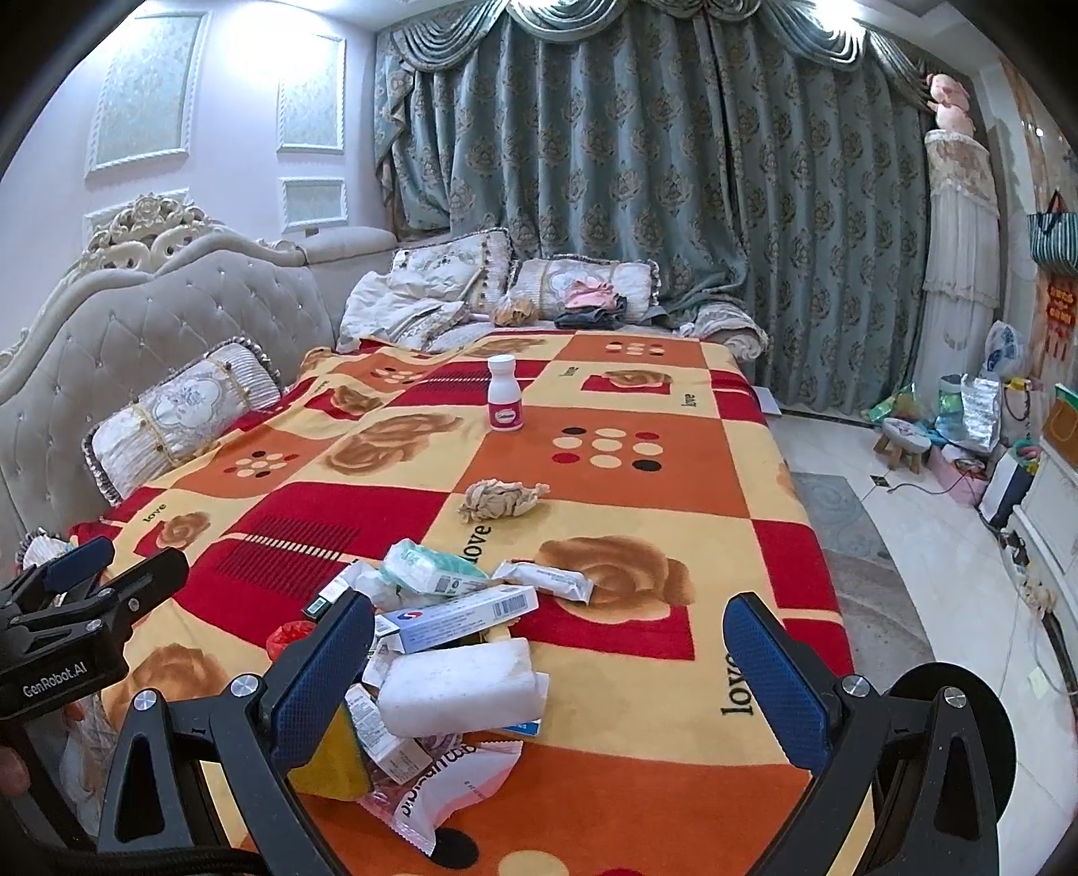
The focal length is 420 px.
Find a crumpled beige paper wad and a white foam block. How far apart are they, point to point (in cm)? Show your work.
Crumpled beige paper wad: pixel (501, 501), depth ~ 41.1 cm
White foam block: pixel (461, 688), depth ~ 19.2 cm
Offset across the image ~ 8.6 cm
Depth offset = 41.1 - 19.2 = 21.9 cm
Straight-line distance = sqrt(offset across the image**2 + depth offset**2) = sqrt(8.6**2 + 21.9**2) = 23.5 cm
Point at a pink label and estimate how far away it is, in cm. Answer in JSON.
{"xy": [506, 403], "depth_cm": 58.4}
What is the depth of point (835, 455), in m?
1.44
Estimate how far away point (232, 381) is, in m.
0.89
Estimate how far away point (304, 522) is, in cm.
43.3
